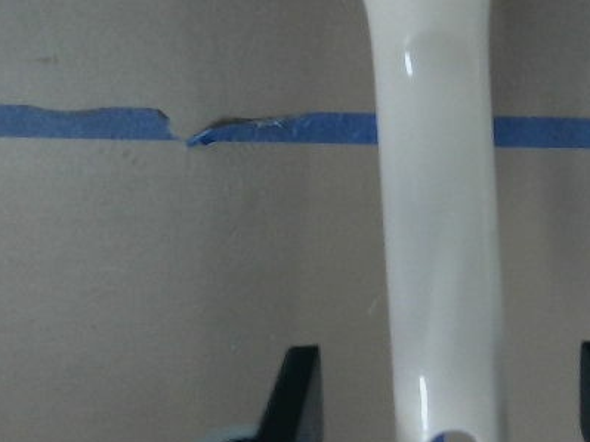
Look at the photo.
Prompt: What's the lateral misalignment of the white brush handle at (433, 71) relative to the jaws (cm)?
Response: 0.5 left

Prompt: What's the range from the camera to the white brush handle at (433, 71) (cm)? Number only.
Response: 13.4

